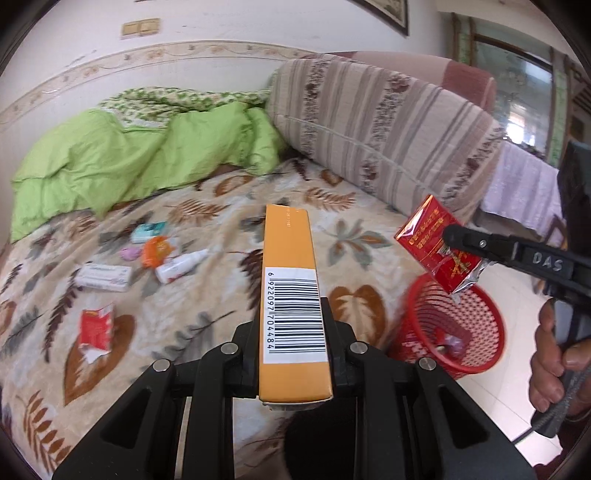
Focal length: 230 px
What's the spatial distance between point (176, 295) and point (445, 329)? (Unit: mm)
Approximately 494 mm.
Estimate depth: point (317, 51). (Unit: mm)
Approximately 1007 mm.
So how far away from us is point (445, 329) in this picture? (Unit: mm)
Approximately 362 mm.
Does point (119, 192) lie farther from the camera than point (445, 340)?
Yes.
